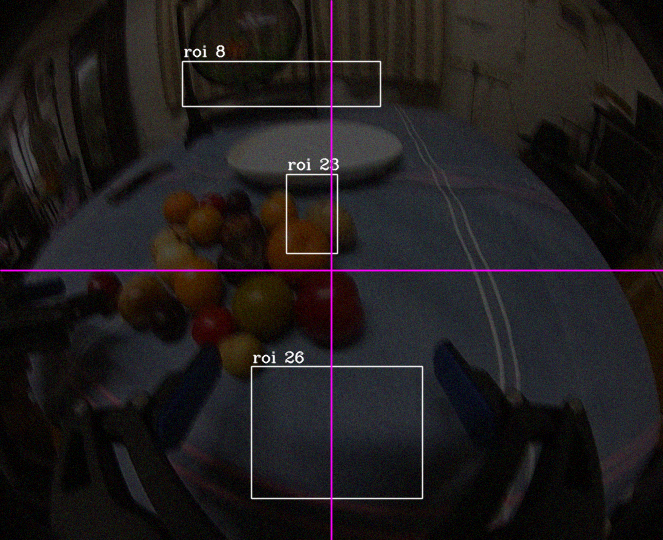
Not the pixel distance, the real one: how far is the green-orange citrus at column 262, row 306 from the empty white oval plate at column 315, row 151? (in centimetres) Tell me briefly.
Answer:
approx 31.6 cm
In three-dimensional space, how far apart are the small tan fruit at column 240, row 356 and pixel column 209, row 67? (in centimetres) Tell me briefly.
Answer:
Looks like 70.8 cm.
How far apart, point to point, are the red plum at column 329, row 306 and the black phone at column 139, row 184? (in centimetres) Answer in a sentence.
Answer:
That's roughly 48.3 cm.
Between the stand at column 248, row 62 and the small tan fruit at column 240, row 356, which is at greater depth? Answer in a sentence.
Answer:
The stand, it's more distant.
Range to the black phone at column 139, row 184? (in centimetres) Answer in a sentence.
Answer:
I'd say 37.9 cm.
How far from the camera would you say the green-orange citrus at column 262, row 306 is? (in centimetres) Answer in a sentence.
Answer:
That's 13.8 cm.
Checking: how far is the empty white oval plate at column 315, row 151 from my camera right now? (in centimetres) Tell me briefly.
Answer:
Somewhere near 37.5 cm.
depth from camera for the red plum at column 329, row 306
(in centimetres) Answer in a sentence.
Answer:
Its depth is about 13.4 cm.
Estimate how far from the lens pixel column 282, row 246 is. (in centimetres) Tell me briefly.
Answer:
Somewhere near 16.6 cm.
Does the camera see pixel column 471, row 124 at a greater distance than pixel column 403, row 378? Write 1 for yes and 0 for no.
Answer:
1
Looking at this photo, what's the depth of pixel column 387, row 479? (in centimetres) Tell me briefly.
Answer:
Estimated at 9.1 cm.
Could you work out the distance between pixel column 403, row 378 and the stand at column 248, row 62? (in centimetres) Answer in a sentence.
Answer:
It's about 70.6 cm.
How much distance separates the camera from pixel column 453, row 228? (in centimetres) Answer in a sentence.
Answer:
It's 22.7 cm away.
